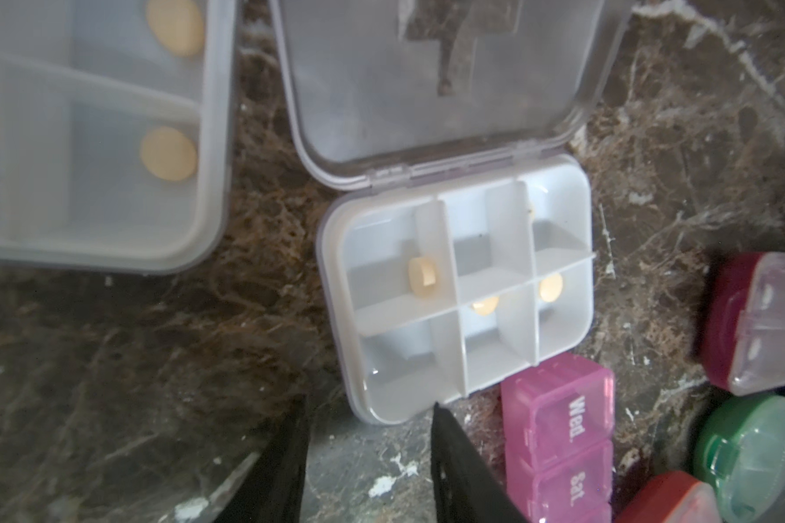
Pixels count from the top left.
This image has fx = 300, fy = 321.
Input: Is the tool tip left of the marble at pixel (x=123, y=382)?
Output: No.
